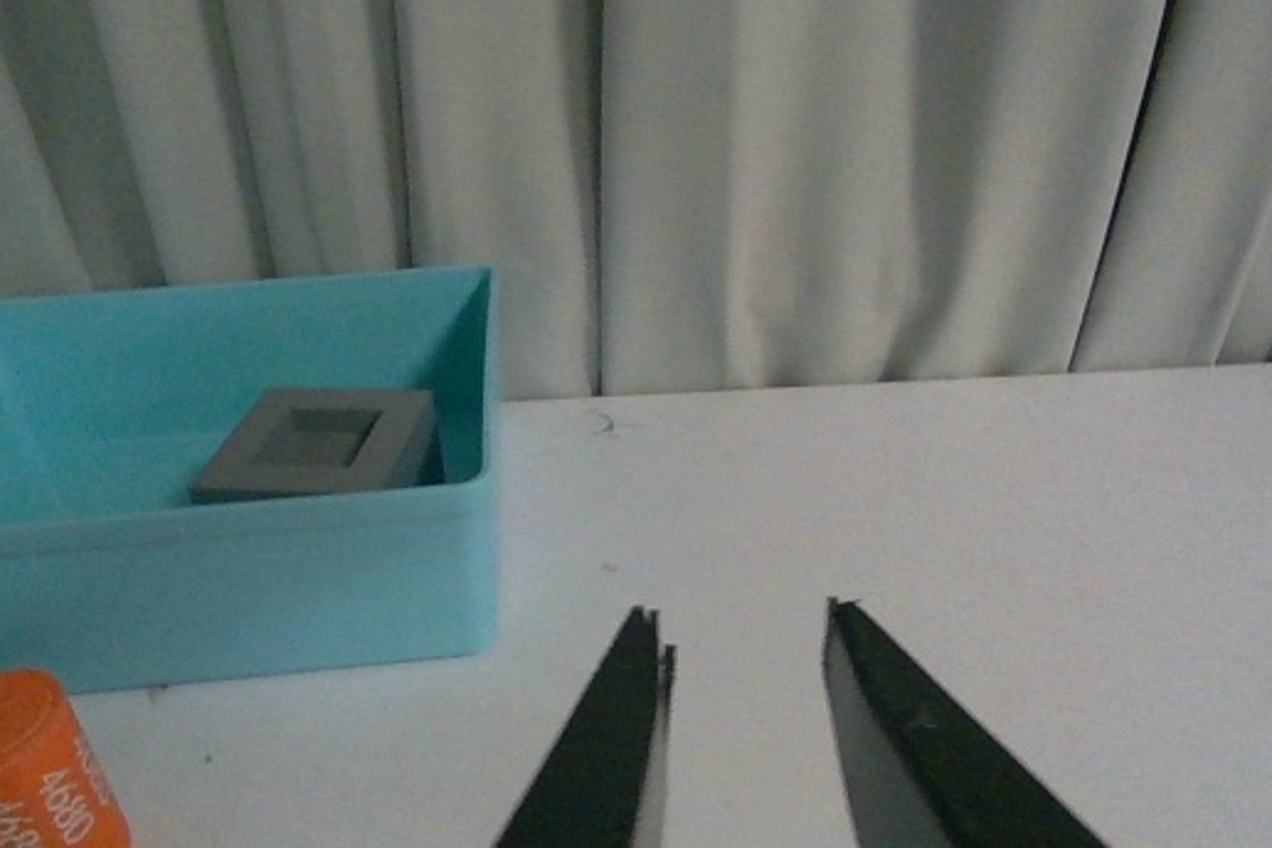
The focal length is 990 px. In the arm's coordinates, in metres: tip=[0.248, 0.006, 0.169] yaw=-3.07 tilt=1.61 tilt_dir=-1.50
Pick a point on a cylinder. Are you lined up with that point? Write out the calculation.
Cylinder: at (20, 792)
Spot straight below the gripper: below the image
Offset right in the image ≈ -0.211 m
Offset up in the image ≈ 0.144 m
Image right, in the arm's axes = (cos(yaw), sin(yaw)) = (cos(-3.07), sin(-3.07)) = (-0.997, -0.072)
Image up, in the arm's axes = (-sin(yaw), cos(yaw)) = (0.072, -0.997)
Move = offset right × image right + offset up × image up = -0.211 × (-0.997, -0.072) + 0.144 × (0.072, -0.997) = (0.221, -0.128) m
Target = tip + move = (0.248, 0.006) + (0.221, -0.128) = (0.469, -0.122) m
Distance to move = √(0.221² + (-0.128)²) = 0.255 m
Lined up (within 0.02 m)? 0.255 ≥ 0.02, so no
